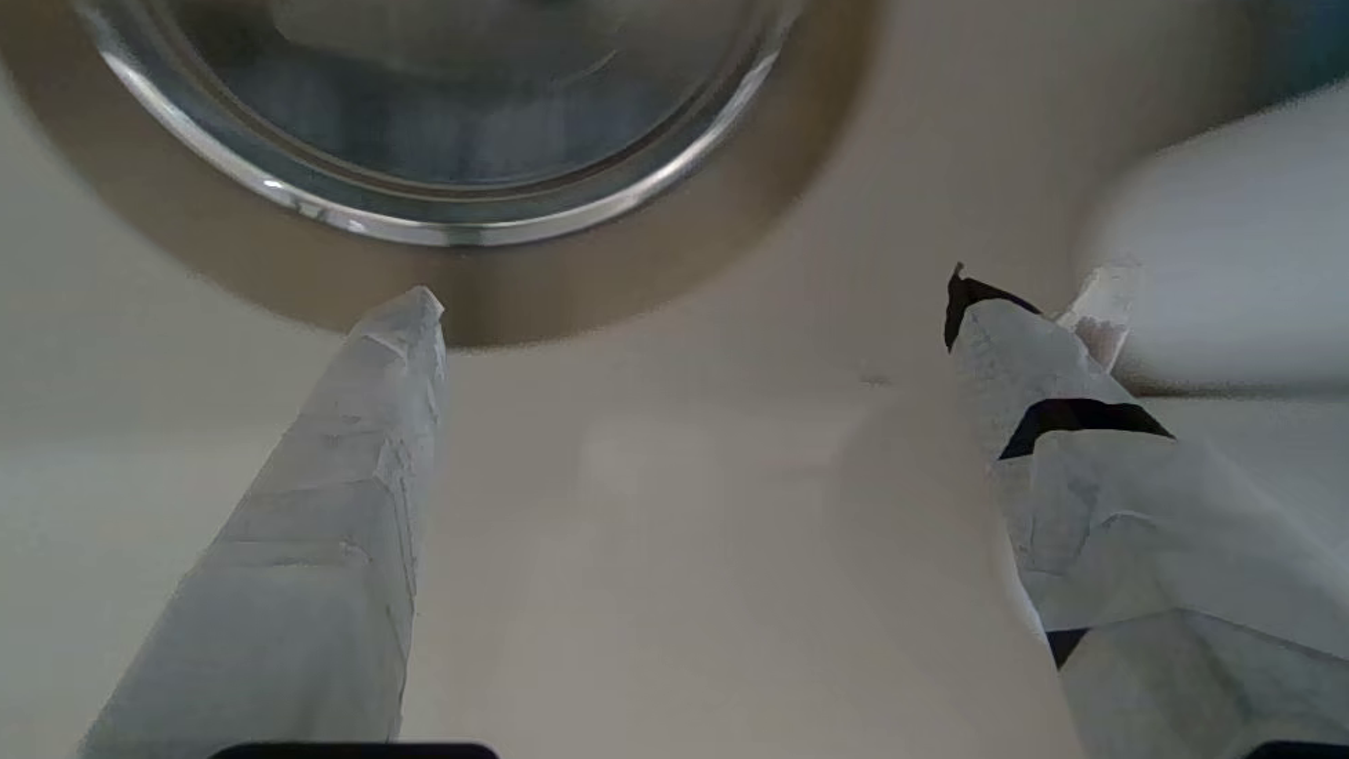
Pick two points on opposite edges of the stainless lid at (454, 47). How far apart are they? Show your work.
True size ~ 22.2 cm
Opposite edges: (98, 47), (778, 47)
Size in pixels = 778 - 98 = 680 px
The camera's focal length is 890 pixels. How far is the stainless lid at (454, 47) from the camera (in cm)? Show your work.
Depth = focal length * true size / size in pixels = 890 * 22.2 / 680 = 29.1 cm
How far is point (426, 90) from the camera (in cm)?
29.5
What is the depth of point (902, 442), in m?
0.315
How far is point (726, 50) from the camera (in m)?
0.312
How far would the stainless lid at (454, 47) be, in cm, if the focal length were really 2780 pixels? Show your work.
Depth = focal length * true size / size in pixels = 2780 * 22.2 / 680 = 90.8 cm
